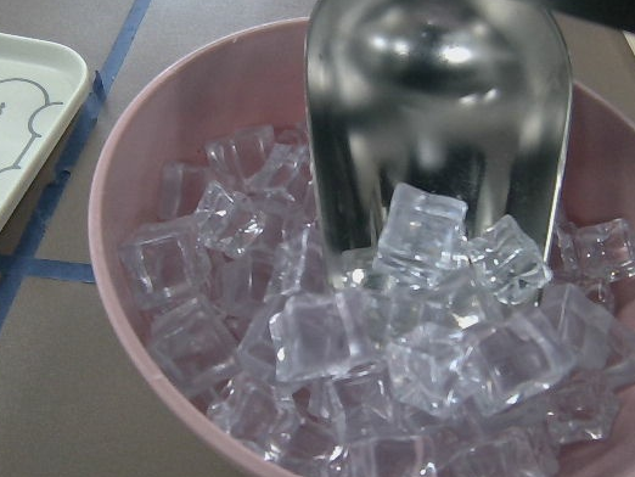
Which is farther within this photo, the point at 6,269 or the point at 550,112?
the point at 6,269

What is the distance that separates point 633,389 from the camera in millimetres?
182

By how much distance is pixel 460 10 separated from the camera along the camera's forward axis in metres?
0.193

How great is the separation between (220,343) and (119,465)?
8.0 cm

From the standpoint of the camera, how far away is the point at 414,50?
0.630 ft

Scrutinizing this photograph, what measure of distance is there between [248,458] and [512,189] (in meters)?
0.123

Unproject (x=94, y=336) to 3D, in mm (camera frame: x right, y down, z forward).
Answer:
(-97, 43, 250)

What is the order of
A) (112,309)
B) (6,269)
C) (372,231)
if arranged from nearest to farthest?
1. (112,309)
2. (372,231)
3. (6,269)

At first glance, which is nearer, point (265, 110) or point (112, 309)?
point (112, 309)

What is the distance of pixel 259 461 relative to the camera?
139mm

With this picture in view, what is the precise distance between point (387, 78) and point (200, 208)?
0.080 metres

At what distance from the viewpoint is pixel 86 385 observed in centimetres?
23.7

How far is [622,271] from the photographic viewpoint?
0.669ft

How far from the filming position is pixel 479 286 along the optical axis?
0.178m

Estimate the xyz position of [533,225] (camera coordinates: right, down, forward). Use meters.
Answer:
(0.074, -0.004, 0.192)

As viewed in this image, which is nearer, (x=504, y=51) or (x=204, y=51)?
(x=504, y=51)

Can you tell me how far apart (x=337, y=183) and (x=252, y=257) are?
0.132 ft

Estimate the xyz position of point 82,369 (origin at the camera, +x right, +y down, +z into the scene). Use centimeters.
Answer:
(-9.9, 5.5, 24.1)

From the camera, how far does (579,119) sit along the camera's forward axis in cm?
22.4

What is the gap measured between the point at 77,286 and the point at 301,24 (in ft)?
0.504

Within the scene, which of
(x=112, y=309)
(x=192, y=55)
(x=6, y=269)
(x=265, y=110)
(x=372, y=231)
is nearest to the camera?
(x=112, y=309)

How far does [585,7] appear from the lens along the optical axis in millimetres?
100

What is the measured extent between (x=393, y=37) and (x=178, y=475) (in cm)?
18.1
